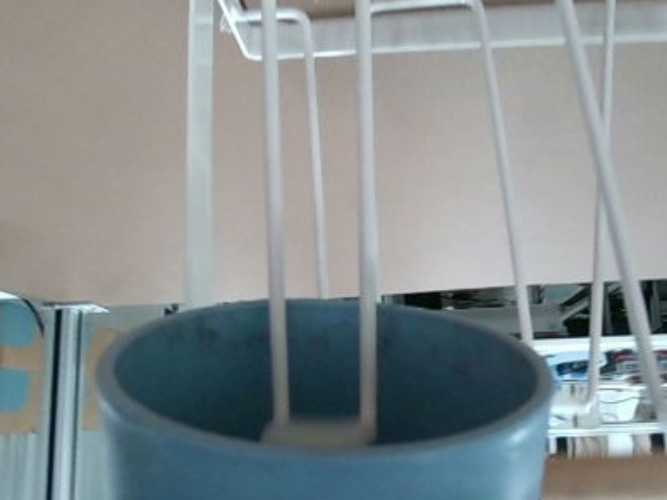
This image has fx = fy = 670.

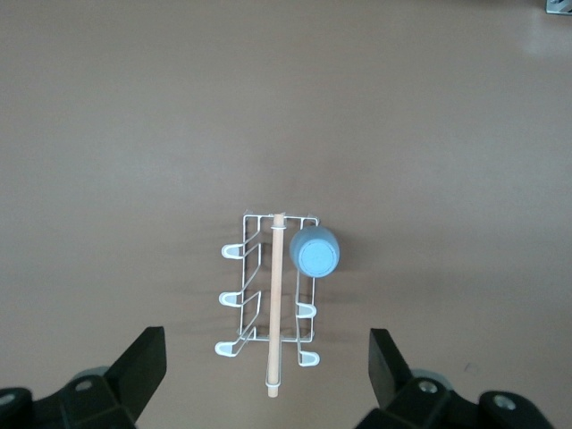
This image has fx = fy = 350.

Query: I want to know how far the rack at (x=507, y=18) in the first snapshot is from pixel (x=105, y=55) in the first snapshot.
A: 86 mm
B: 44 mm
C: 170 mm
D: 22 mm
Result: C
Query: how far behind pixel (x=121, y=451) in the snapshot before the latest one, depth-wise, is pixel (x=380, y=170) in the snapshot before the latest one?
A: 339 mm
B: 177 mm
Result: A
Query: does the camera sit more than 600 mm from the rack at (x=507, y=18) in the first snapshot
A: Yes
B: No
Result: B
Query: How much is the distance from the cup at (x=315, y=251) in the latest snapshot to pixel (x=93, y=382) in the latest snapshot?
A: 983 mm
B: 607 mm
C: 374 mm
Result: C
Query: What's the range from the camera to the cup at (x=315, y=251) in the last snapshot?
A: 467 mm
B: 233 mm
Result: A
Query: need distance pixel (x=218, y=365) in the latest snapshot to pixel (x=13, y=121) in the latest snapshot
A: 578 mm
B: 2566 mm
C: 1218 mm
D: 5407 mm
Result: A
